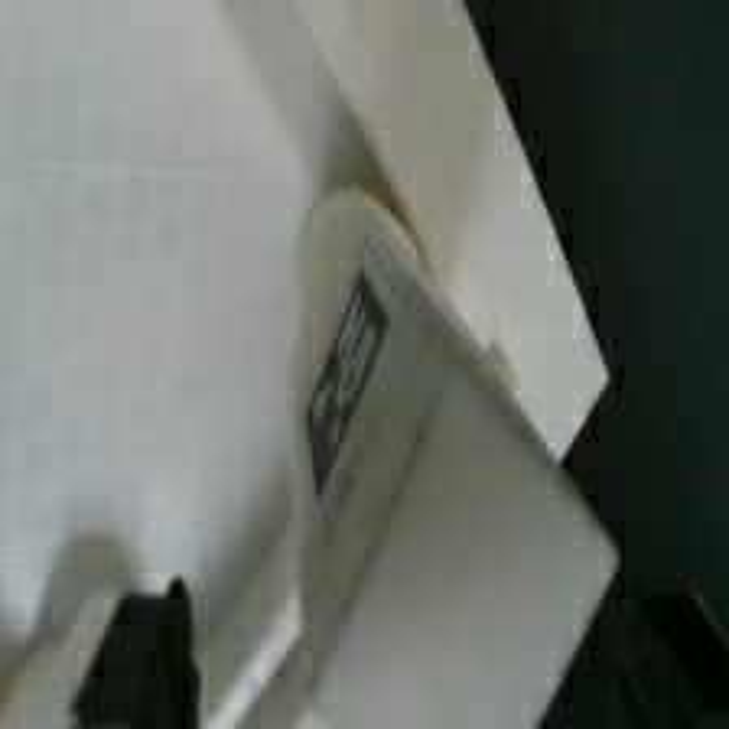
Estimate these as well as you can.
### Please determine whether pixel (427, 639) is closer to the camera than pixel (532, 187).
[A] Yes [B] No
A

